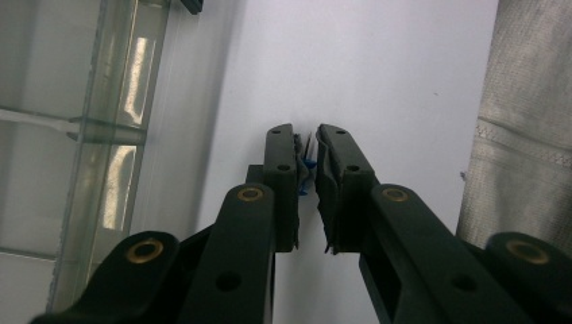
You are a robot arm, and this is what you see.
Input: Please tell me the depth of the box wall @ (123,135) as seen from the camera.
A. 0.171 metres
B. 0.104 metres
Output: B
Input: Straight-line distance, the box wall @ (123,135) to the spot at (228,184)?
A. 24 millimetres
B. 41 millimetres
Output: B
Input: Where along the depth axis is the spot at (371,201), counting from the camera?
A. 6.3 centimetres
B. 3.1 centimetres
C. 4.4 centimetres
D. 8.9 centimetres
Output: A
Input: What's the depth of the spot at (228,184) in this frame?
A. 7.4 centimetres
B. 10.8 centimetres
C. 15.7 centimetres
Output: B
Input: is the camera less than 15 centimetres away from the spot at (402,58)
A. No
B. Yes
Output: B
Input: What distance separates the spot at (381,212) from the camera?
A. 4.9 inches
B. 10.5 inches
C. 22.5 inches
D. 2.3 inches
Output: D
